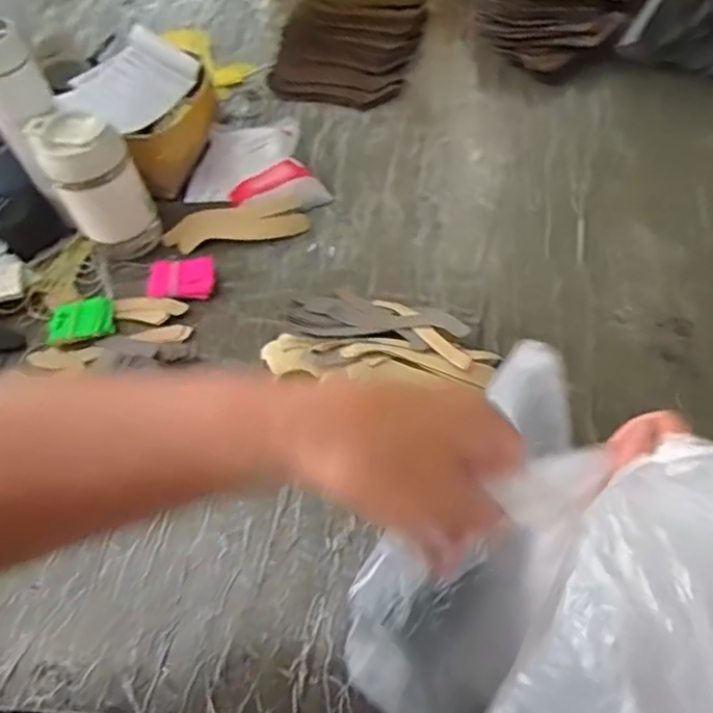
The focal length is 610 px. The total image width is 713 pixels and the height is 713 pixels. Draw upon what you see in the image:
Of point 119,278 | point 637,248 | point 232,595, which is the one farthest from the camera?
point 119,278

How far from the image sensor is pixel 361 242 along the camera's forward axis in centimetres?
72.0

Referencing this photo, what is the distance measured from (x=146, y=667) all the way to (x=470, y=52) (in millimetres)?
886

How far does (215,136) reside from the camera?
84.3 centimetres

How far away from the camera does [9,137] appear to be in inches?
26.61

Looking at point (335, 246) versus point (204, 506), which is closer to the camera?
point (204, 506)

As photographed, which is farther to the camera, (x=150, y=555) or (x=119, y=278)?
(x=119, y=278)

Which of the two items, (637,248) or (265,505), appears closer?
(265,505)

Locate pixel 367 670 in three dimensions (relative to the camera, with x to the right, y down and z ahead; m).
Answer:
(0.007, 0.172, 0.331)

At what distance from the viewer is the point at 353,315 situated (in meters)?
0.636

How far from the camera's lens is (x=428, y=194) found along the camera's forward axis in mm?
754

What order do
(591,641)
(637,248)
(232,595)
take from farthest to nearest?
(637,248) > (232,595) > (591,641)

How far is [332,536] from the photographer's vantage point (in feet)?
1.713

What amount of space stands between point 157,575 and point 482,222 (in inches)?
19.87

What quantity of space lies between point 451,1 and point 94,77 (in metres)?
0.542

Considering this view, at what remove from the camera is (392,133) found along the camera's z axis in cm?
83.5

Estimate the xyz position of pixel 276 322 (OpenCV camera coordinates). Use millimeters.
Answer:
(-84, -37, 667)

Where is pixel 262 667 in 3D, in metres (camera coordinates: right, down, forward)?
(-0.071, 0.239, 0.471)

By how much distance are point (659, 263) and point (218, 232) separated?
1.681ft

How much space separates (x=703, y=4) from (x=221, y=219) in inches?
26.65

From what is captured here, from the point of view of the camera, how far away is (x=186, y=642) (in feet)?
1.611

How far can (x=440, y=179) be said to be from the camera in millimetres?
770

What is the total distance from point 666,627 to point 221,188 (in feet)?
2.395
